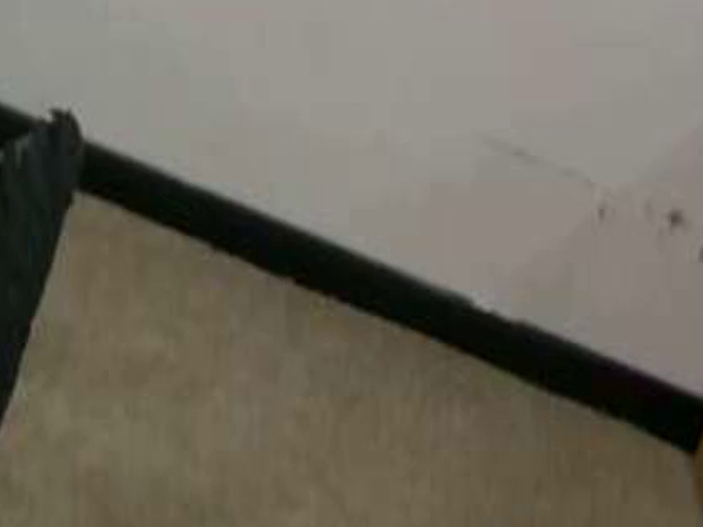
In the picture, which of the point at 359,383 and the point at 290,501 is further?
the point at 359,383

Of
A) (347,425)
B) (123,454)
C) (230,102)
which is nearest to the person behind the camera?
(123,454)

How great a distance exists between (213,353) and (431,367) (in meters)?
0.248

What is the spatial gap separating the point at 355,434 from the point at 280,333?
12.7 centimetres

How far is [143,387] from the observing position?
2.543 ft

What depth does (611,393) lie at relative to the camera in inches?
37.67

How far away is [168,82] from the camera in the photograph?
35.86 inches

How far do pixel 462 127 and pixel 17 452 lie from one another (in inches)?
19.57

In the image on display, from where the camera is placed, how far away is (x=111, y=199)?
96.0cm

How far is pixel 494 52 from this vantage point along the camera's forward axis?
844 mm

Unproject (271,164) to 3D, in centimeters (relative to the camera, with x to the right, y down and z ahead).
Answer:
(-9.0, -8.6, 92.8)

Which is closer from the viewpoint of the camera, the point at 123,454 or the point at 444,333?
the point at 123,454

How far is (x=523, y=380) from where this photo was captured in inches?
37.80

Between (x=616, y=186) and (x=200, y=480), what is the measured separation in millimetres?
491

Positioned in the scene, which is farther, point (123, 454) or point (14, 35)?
point (14, 35)

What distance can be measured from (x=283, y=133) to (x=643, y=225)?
40.4 cm

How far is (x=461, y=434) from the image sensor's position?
2.838ft

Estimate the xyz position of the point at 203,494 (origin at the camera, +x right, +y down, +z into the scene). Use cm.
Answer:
(-12.5, 14.5, 71.0)

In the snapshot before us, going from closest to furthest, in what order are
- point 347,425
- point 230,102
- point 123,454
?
point 123,454 < point 347,425 < point 230,102

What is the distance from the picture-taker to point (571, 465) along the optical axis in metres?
0.884

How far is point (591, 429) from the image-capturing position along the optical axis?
93.6 centimetres

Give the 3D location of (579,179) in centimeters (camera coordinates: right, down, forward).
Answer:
(24.9, -7.0, 88.1)

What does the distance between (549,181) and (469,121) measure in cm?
10.2
